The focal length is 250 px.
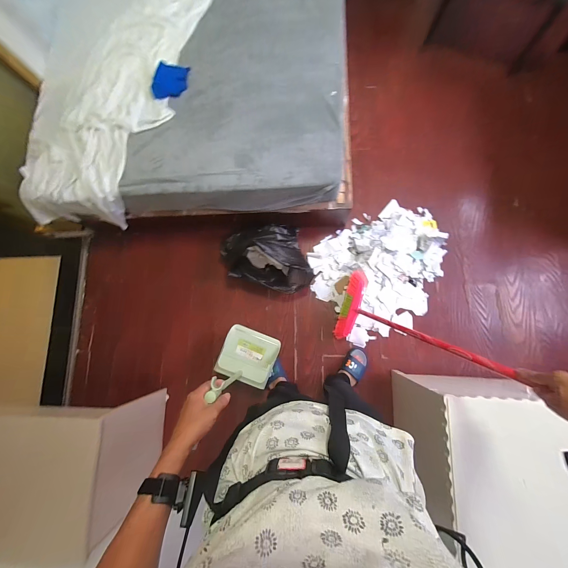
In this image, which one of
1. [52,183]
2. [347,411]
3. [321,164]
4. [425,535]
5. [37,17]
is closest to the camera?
[425,535]

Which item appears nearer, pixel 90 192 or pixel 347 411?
pixel 347 411

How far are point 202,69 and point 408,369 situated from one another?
1.82 meters

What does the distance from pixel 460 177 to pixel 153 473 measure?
1880 millimetres

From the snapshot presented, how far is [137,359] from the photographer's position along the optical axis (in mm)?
1467

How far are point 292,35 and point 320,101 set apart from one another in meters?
0.42

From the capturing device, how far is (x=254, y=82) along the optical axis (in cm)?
117.9

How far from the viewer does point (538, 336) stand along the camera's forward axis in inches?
51.33

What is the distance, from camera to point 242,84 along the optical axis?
46.55 inches

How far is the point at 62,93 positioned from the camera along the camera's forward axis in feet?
4.15

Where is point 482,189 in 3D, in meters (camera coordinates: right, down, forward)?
(1.154, -0.548, 1.448)

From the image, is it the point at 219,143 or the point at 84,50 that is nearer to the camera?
the point at 219,143

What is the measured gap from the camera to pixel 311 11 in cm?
130.0

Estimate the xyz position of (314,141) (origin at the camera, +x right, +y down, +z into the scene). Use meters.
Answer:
(0.132, -0.618, 1.082)

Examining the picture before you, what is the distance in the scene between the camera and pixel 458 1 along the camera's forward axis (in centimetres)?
138.5

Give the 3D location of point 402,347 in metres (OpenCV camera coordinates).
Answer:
(0.627, 0.332, 1.315)

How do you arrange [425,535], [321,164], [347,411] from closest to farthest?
[425,535]
[347,411]
[321,164]

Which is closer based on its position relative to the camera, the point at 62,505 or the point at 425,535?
the point at 425,535

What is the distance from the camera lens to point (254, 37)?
122.7cm

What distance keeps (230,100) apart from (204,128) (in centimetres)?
18.5

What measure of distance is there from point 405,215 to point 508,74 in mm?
1064

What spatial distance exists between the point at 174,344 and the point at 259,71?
1.48m

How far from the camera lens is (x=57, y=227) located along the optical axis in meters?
1.55
